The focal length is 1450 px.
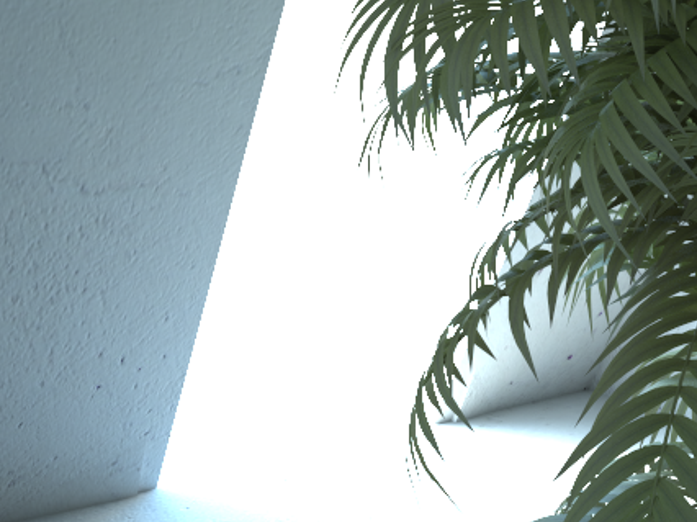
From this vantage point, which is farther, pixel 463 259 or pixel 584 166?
pixel 463 259

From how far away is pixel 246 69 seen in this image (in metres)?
2.27

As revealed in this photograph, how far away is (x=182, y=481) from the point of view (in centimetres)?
304

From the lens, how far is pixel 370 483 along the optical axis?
9.70 ft

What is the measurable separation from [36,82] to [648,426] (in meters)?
1.33

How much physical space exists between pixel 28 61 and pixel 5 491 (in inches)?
40.5

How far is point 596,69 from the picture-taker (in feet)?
3.67

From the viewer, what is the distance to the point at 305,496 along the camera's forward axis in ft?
9.53

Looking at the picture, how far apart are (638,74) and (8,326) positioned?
164 cm

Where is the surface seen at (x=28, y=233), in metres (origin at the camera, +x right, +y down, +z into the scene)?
(-0.51, -0.05, 2.33)

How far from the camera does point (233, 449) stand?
10.4 feet

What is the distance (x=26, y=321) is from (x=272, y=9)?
2.30 ft

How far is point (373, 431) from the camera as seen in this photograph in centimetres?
328

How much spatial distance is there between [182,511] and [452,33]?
206cm

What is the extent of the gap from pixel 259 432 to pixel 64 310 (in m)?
0.86

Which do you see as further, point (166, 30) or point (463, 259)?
point (463, 259)

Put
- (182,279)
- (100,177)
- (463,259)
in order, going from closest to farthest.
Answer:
(100,177), (182,279), (463,259)

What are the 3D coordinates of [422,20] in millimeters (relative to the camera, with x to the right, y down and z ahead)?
(51, -166, 991)

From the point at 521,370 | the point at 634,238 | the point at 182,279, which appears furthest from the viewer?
the point at 521,370

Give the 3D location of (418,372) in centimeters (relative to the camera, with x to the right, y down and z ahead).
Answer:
(16, 25, 334)

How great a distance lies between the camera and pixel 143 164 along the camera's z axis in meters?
2.33

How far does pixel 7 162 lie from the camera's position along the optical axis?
7.22 ft

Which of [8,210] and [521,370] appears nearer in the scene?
[8,210]
